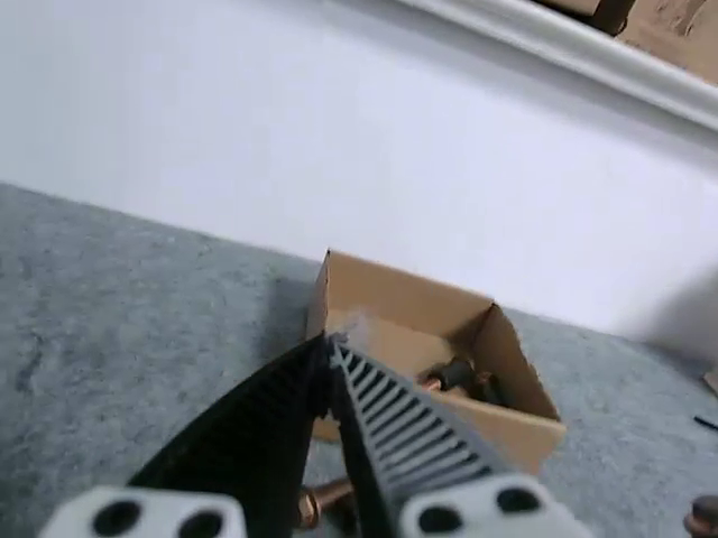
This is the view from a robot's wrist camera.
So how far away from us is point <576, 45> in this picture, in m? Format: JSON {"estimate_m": 0.38}
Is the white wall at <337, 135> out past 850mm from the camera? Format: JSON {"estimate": false}
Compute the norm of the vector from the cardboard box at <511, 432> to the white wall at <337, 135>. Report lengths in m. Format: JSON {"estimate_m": 0.27}
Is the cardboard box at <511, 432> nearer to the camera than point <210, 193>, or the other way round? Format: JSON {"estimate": "cardboard box at <511, 432>"}
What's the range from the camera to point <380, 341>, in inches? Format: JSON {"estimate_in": 16}
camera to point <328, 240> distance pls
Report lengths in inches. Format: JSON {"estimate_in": 19}
